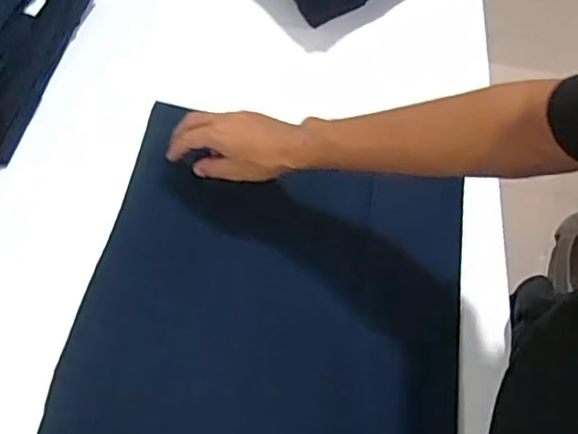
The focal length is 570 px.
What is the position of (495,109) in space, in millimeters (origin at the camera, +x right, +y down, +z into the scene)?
(178, -96, 481)

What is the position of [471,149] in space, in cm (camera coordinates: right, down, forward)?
(16.2, -6.5, 50.1)

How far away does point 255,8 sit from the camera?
799 mm

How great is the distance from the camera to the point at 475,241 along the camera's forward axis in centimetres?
68.4

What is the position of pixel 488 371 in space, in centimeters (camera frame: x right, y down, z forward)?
(21.2, 15.5, 64.0)

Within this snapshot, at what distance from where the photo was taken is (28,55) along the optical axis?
0.638 m

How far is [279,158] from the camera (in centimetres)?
58.3

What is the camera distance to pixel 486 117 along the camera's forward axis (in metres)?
0.486

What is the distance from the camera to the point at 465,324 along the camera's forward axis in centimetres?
67.9

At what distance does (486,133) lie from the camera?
1.604 ft

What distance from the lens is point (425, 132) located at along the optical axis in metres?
0.517

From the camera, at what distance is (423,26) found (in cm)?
90.0
